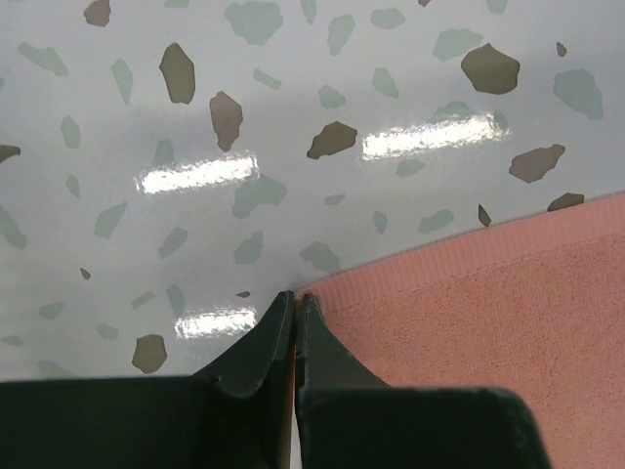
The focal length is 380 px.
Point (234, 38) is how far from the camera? 134 mm
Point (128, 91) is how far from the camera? 138 mm
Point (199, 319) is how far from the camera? 156 mm
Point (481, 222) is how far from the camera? 147 mm
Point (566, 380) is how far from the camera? 155 mm
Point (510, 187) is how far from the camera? 144 mm
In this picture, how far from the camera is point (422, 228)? 147 mm
